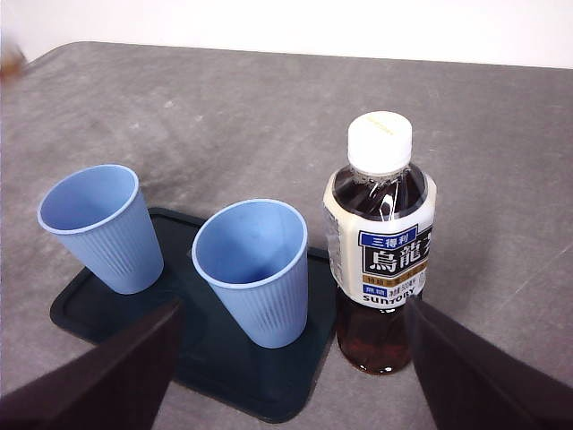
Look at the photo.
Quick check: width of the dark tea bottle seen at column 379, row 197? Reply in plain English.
Close to 6 centimeters.
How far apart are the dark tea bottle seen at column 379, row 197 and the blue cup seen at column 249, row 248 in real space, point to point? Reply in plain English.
That's roughly 16 centimeters.
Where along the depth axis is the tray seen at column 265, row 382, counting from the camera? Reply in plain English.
Roughly 32 centimeters.
